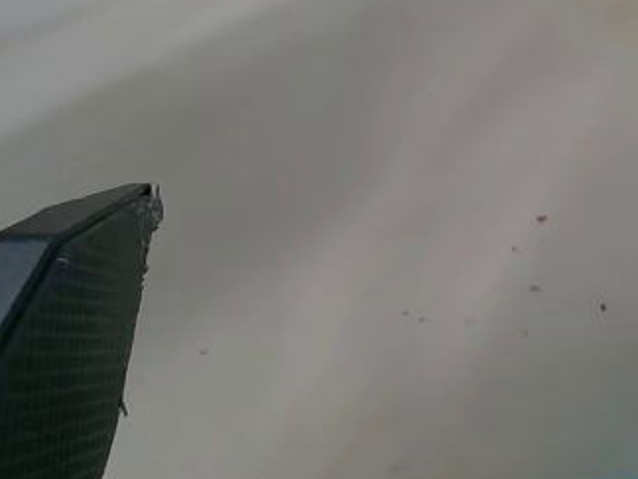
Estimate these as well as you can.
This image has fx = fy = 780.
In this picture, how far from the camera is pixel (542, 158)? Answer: Close to 25.5cm.
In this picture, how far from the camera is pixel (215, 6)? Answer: Close to 33.5cm.
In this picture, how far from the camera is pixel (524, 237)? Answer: Close to 23.6cm.
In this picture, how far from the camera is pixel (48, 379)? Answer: Close to 7.3cm.
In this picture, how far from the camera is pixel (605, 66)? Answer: Close to 27.9cm.
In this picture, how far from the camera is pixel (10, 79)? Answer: Close to 32.2cm.
